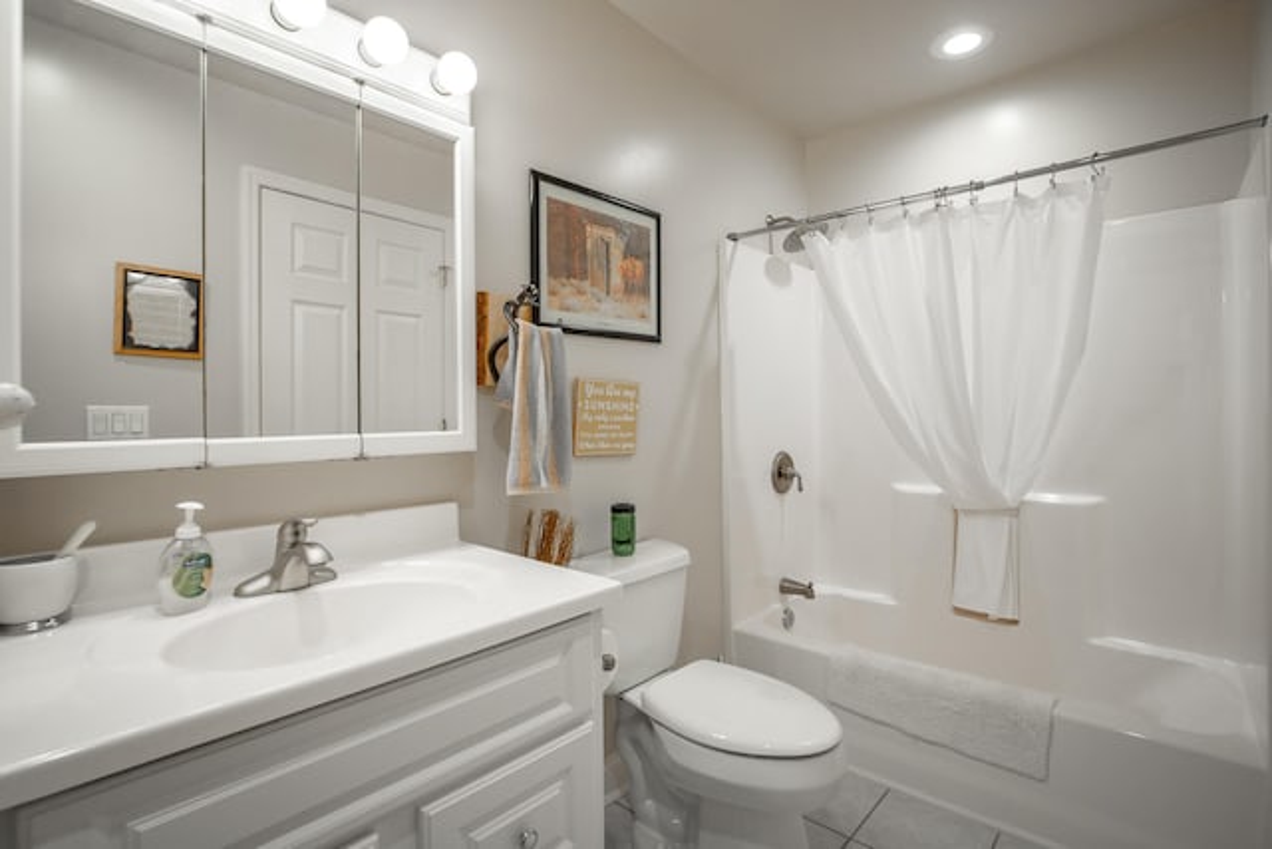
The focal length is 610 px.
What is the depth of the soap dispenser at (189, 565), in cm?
97.8
